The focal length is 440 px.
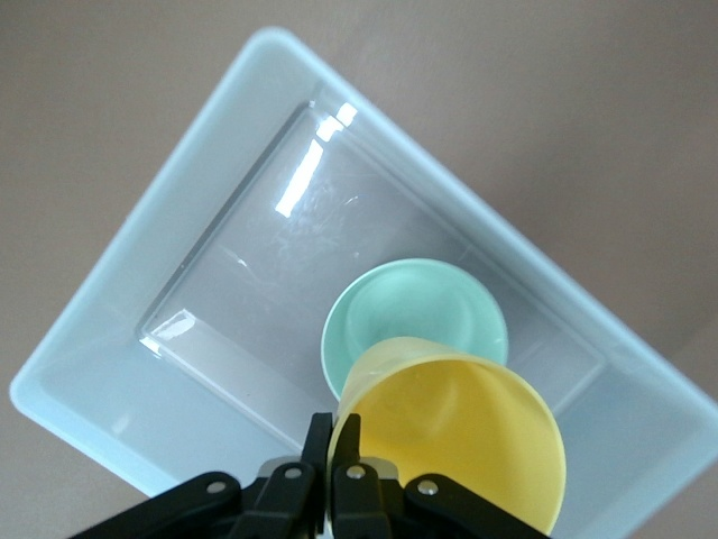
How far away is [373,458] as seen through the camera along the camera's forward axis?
137 mm

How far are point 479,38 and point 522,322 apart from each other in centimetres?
20.0

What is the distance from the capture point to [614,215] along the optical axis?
1.010 ft

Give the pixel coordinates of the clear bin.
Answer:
(67,381)

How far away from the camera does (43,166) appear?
304mm

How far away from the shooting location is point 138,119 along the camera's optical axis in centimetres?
29.7

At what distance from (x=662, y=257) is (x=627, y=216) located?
4.1cm

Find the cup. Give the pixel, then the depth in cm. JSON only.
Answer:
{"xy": [471, 439], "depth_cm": 19.5}

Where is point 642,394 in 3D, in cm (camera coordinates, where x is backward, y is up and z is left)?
(-28.9, -8.1, -18.8)

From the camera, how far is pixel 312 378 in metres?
0.334

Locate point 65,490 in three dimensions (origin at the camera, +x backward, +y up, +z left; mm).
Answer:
(-359, -180, 247)

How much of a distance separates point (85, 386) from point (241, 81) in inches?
8.26

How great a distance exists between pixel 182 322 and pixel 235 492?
24.0 cm

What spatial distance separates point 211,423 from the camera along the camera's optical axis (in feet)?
1.019

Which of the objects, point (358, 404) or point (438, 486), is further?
point (358, 404)

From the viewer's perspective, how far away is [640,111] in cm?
29.4

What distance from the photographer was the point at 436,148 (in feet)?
0.981

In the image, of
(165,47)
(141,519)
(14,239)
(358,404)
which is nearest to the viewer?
(141,519)

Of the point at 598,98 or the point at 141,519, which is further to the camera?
the point at 598,98

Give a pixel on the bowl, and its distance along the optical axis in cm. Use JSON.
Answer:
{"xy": [415, 309], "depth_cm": 31.9}
